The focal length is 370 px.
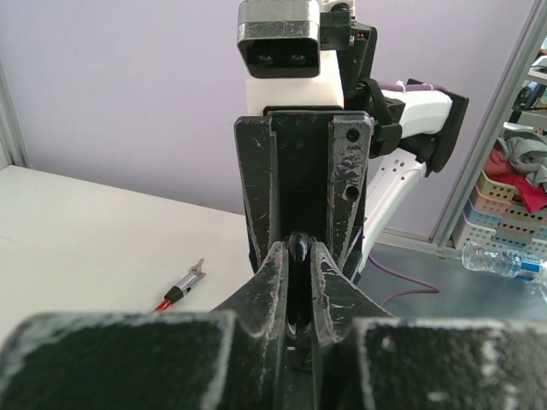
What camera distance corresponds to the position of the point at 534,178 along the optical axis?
2.174 ft

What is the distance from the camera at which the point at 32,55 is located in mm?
798

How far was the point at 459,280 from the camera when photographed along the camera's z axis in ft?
2.40

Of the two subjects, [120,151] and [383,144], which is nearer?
[383,144]

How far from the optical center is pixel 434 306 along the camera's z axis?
26.25 inches

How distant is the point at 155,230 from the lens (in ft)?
2.50

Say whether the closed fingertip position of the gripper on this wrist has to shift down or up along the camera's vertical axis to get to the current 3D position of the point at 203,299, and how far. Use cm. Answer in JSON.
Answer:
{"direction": "down", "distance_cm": 14.0}

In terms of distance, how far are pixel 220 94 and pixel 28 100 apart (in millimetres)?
437

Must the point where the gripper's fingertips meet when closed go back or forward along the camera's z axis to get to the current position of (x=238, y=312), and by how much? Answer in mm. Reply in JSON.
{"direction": "back", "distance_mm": 69}

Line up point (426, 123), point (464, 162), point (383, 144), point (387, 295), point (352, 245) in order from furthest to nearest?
point (464, 162) → point (387, 295) → point (426, 123) → point (383, 144) → point (352, 245)

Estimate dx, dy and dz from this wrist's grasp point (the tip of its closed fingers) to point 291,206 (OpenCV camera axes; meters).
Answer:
(0.001, -0.017, 0.087)

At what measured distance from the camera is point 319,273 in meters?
0.11

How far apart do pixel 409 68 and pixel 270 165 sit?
567 mm

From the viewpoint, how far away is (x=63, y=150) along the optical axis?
0.91 meters

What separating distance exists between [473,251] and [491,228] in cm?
6.1

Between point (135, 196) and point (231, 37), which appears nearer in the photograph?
point (231, 37)

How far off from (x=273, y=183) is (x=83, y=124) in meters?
0.80

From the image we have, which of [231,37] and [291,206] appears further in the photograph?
[231,37]

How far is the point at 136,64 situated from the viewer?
30.18 inches

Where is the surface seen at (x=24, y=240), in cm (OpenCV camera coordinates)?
(-44.6, 6.4, 70.1)

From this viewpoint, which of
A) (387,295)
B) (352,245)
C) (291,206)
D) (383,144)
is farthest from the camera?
(387,295)

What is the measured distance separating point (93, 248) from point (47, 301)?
0.13 meters

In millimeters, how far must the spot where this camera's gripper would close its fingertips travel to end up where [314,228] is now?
93

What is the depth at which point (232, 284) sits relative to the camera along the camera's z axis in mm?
660

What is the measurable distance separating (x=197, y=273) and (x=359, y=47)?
0.50 metres

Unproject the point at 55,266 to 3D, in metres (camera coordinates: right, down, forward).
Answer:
(-0.368, 0.104, 0.655)

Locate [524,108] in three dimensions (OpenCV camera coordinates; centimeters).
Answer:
(55.1, -21.4, 75.6)
